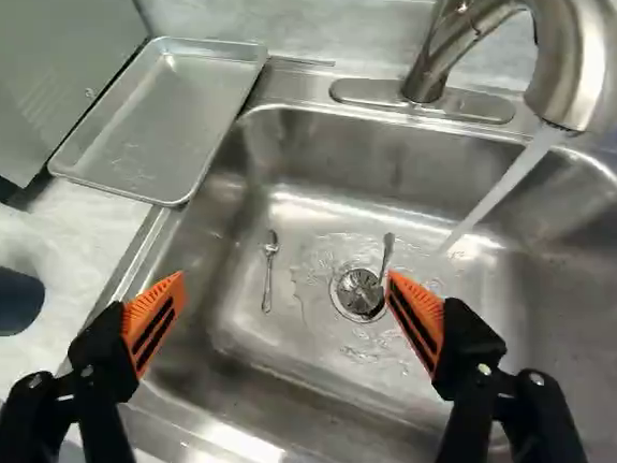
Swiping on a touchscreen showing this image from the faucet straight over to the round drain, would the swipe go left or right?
left

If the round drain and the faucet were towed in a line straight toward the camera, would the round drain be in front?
no

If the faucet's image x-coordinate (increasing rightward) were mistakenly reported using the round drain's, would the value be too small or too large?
too small

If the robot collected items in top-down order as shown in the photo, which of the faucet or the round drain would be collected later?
the round drain

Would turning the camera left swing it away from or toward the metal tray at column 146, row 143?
toward

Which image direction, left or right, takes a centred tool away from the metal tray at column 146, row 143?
right

